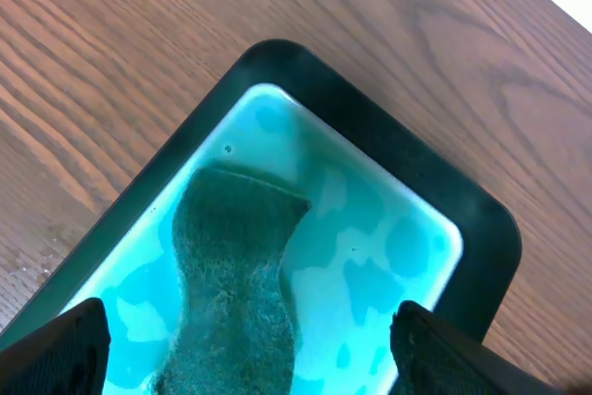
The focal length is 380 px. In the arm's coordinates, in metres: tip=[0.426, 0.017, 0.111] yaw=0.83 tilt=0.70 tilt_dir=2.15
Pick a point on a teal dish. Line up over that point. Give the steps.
Teal dish: pixel (456, 210)
Where the gripper would land: (211, 296)
Error right in the image ~ 0.146 m
Error up in the image ~ 0.048 m
Image right, in the arm's axes = (cos(yaw), sin(yaw)) = (cos(0.83), sin(0.83)) = (0.675, 0.738)
Image up, in the arm's axes = (-sin(yaw), cos(yaw)) = (-0.738, 0.675)
Move = error right * image right + error up * image up = 0.146 * (0.675, 0.738) + 0.048 * (-0.738, 0.675) = (0.063, 0.140) m
Target = tip + move = (0.426, 0.017) + (0.063, 0.140) = (0.489, 0.157) m
Distance to move = sqrt(0.063**2 + 0.140**2) = 0.154 m
Lined up already (within 0.02 m)? 0.154 >= 0.02, so no
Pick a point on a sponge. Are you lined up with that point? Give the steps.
Sponge: pixel (231, 285)
Where the gripper would land: (211, 296)
Error right in the image ~ 0.009 m
Error up in the image ~ 0.005 m
Image right, in the arm's axes = (cos(yaw), sin(yaw)) = (cos(0.83), sin(0.83)) = (0.675, 0.738)
Image up, in the arm's axes = (-sin(yaw), cos(yaw)) = (-0.738, 0.675)
Move = error right * image right + error up * image up = 0.009 * (0.675, 0.738) + 0.005 * (-0.738, 0.675) = (0.002, 0.010) m
Target = tip + move = (0.426, 0.017) + (0.002, 0.010) = (0.428, 0.027) m
Distance to move = sqrt(0.002**2 + 0.010**2) = 0.010 m
Lined up (within 0.02 m)? 0.010 < 0.02, so yes
